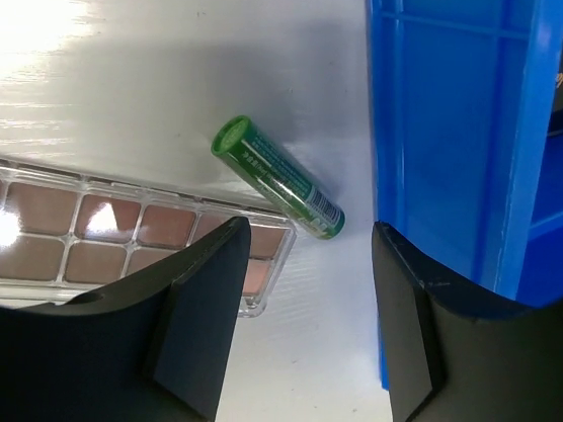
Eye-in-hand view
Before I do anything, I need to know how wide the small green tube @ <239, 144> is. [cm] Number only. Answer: 1.9
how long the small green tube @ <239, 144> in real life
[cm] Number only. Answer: 6.8
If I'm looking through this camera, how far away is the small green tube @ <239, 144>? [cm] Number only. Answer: 14.2
